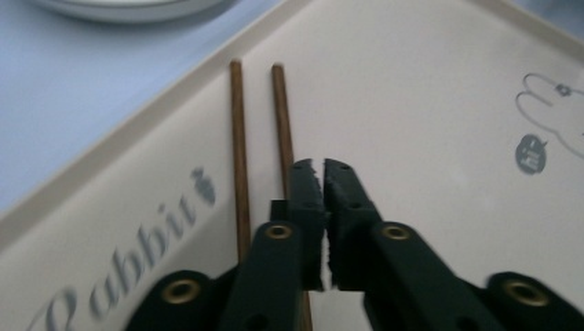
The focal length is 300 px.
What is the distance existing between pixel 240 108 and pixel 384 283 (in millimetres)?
128

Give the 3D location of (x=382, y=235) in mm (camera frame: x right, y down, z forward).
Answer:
(21, 16, 70)

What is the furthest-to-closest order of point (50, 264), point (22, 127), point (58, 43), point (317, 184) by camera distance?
1. point (58, 43)
2. point (22, 127)
3. point (50, 264)
4. point (317, 184)

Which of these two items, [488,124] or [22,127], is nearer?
[22,127]

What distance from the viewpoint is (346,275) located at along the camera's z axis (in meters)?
0.079

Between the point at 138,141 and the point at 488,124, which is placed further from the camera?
the point at 488,124

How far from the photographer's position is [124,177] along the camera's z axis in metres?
0.146

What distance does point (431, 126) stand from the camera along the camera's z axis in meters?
0.183

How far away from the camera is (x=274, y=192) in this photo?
0.152 metres

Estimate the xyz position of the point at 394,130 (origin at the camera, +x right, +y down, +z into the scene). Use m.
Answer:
(0.061, -0.021, 0.178)

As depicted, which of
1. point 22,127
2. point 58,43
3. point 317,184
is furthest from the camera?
point 58,43

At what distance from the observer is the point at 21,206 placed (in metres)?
0.125

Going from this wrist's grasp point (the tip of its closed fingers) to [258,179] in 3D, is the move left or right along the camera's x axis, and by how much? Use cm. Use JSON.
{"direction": "left", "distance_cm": 2.7}

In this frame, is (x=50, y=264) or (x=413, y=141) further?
(x=413, y=141)

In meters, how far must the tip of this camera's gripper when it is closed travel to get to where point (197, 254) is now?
0.065

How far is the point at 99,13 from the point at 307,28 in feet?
0.405

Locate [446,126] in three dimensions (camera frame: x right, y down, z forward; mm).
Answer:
(96, -25, 185)

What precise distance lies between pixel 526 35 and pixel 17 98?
34.3 centimetres

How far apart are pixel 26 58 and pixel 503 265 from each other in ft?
0.924

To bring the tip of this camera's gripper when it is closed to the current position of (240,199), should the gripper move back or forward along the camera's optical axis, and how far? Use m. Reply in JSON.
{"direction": "forward", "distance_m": 0.033}

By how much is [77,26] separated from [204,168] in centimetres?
12.6

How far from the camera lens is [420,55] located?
20.9 cm

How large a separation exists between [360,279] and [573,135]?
0.685 feet

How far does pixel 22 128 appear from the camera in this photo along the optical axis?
0.496 ft

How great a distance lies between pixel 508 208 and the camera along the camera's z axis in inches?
6.52

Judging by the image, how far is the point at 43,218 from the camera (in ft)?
0.431

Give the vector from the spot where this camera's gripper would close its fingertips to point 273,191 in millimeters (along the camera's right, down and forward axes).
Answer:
(-19, 5, 39)
